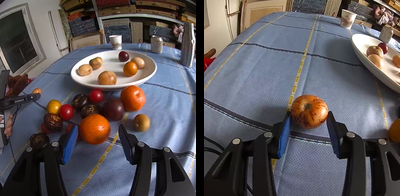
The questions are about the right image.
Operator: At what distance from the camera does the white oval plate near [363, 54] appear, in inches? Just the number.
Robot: 7.4
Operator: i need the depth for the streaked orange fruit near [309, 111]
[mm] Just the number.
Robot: 105
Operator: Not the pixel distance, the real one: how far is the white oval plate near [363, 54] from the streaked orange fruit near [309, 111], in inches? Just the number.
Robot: 6.4
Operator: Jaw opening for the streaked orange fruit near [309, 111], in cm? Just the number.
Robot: 3.9
